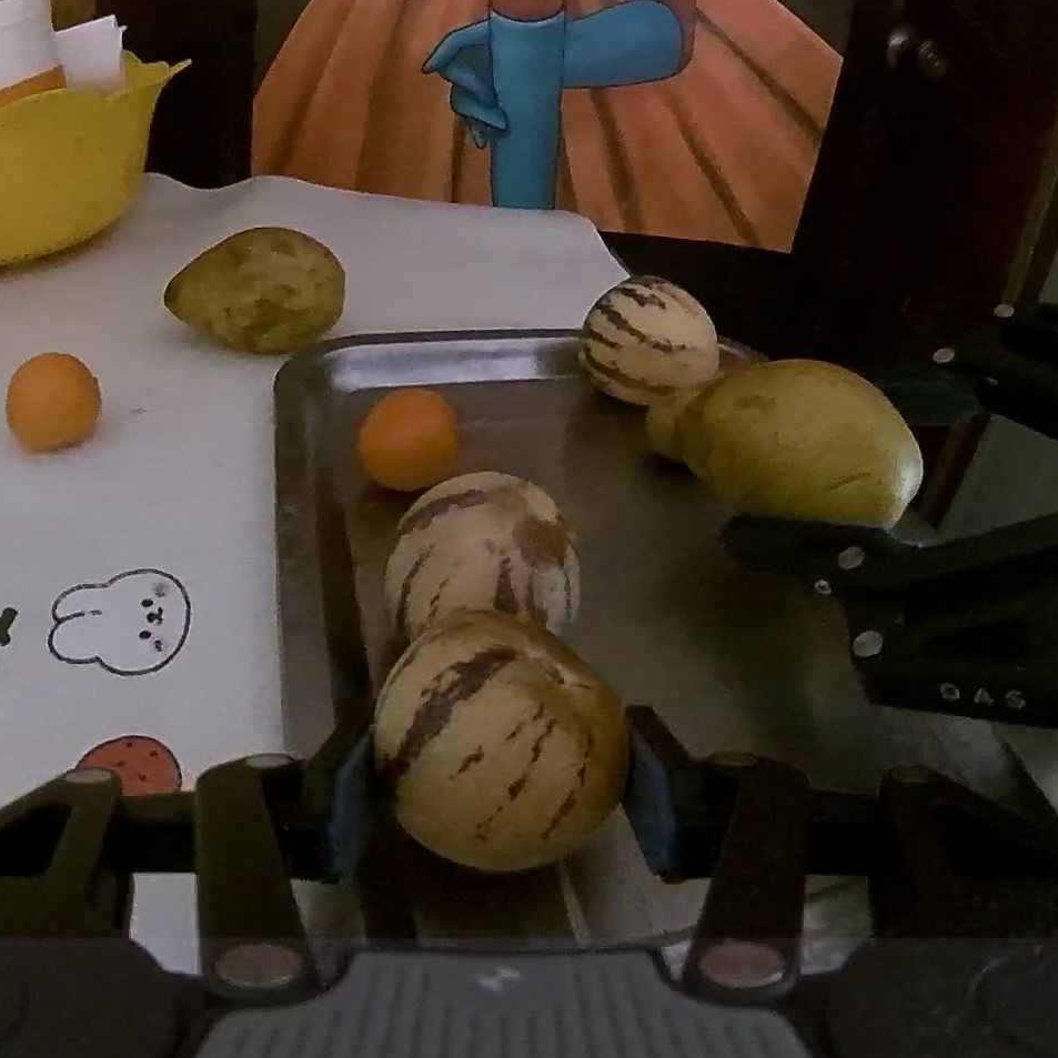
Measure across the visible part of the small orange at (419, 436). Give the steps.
Real size ≈ 3.3 cm
Opposite edges: (356, 458), (458, 424)
Size in the image = sqrt((458 - 356)^2 + (458 - 424)^2) = 108 px
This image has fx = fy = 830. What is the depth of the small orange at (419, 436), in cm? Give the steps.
Distance = focal length * real size / size in the image = 830 * 3.3 / 108 = 25.4 cm
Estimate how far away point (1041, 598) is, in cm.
14.6
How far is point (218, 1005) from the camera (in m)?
0.052
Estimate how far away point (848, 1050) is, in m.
0.045
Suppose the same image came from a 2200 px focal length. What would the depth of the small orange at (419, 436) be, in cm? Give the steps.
Distance = focal length * real size / size in the image = 2200 * 3.3 / 108 = 67.2 cm
